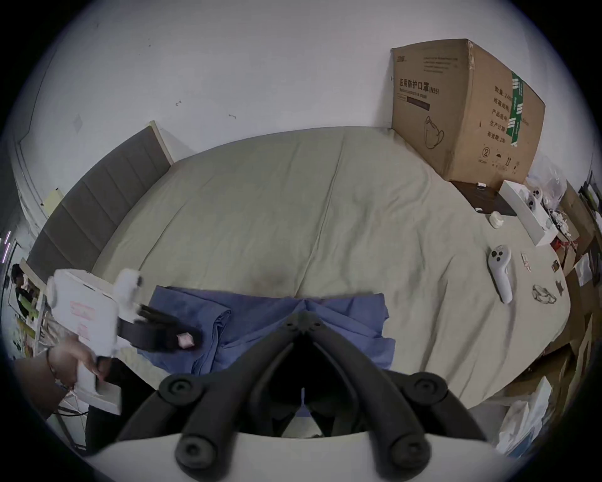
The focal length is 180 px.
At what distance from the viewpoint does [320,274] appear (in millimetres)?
302

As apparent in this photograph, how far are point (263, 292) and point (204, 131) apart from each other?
3.750ft

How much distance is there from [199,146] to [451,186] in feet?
4.522

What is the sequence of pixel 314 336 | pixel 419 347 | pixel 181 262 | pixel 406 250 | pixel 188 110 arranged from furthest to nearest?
1. pixel 188 110
2. pixel 181 262
3. pixel 406 250
4. pixel 419 347
5. pixel 314 336

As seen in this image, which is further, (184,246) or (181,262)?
(184,246)

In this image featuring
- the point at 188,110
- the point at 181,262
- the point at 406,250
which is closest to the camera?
the point at 406,250

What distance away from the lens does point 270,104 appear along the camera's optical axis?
0.795 meters

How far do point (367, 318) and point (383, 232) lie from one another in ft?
0.633

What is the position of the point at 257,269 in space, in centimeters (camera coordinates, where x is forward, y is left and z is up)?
(32.8, 8.3, -5.2)

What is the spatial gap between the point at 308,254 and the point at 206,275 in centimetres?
21.6

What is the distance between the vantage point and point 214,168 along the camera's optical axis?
70.3 cm

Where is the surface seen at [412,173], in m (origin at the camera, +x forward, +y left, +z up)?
(0.474, -0.360, 0.218)

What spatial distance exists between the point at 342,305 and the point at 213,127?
1.196m

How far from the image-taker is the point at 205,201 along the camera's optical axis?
1.716 feet

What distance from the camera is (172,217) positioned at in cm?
50.4

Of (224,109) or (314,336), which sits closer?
(314,336)

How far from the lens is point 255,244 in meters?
0.369

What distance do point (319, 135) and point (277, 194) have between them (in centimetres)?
51.2

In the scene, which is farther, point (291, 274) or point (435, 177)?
point (435, 177)

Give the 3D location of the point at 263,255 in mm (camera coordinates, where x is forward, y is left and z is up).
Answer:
(347, 75, -28)

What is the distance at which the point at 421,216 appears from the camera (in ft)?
1.161

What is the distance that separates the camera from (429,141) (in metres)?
0.494

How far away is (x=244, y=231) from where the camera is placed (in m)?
0.399
